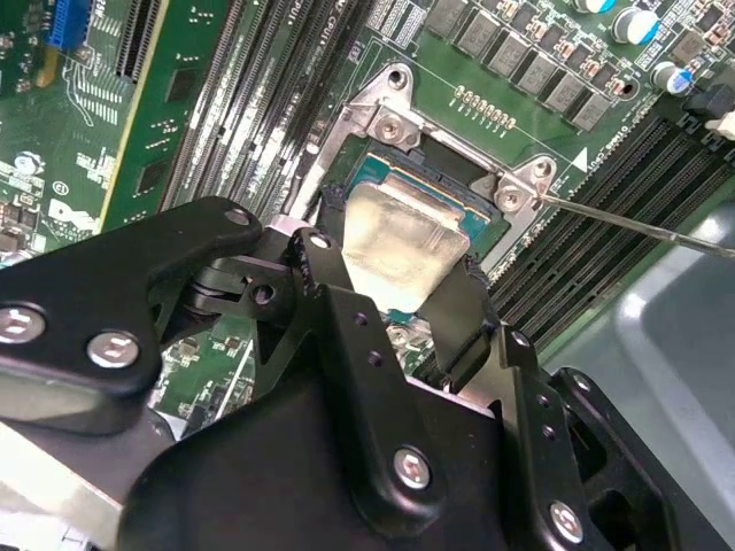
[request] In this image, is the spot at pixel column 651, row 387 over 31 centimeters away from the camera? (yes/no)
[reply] No.
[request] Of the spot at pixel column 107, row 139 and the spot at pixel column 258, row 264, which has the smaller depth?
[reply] spot at pixel column 258, row 264
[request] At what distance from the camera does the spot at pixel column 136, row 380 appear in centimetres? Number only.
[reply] 5.9
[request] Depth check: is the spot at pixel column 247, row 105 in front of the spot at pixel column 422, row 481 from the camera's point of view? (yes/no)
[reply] No.
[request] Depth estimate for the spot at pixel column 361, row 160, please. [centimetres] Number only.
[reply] 13.9
